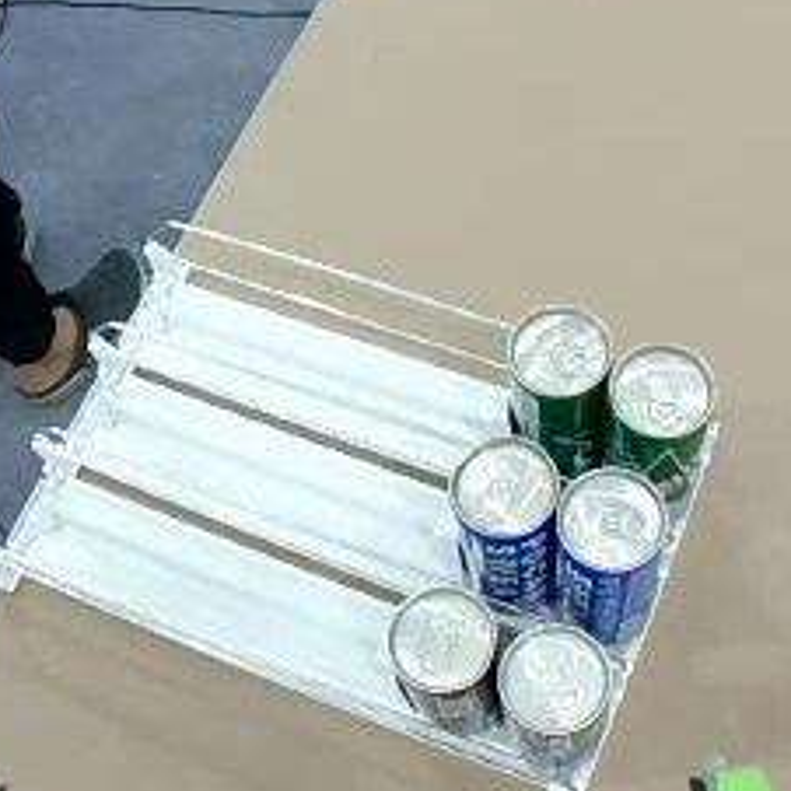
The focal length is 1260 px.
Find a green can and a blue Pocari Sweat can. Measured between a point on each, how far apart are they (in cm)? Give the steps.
Green can: pixel (554, 348), depth ≈ 61.4 cm
Blue Pocari Sweat can: pixel (509, 484), depth ≈ 58.5 cm
Difference in the image plane ≈ 7.0 cm
Depth difference = 61.4 − 58.5 = 2.9 cm
Total distance = √(difference in the image plane² + depth difference²) = √(7.0² + 2.9²) = 7.6 cm
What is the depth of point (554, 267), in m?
0.80
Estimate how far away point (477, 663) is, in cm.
56.9
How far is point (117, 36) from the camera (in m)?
2.21
